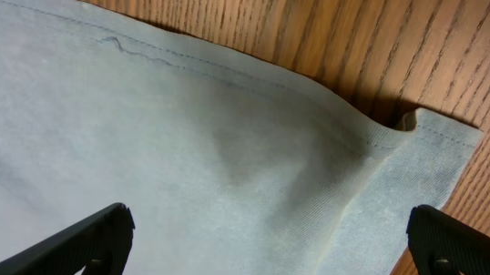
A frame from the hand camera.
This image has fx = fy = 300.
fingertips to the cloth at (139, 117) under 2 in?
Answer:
no
